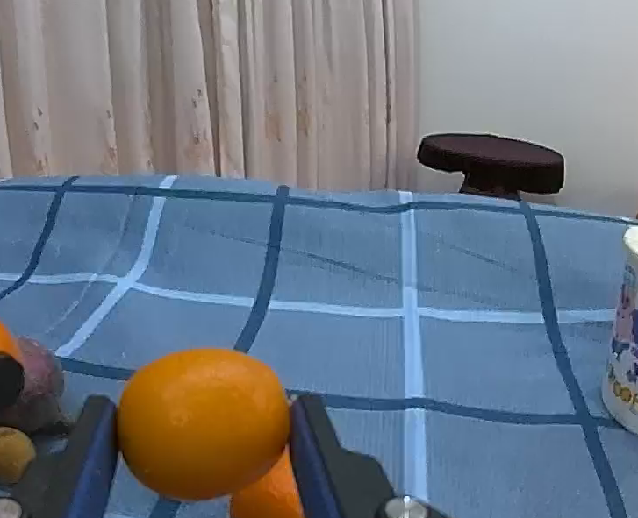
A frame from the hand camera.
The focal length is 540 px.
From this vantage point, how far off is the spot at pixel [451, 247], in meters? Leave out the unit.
0.401

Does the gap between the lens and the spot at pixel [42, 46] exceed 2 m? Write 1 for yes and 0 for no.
0

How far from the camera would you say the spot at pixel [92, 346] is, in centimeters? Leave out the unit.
30.9

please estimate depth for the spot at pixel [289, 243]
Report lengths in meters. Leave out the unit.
0.416

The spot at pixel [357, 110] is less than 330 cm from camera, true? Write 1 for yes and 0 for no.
1

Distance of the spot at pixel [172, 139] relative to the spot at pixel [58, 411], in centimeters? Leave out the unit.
134.4

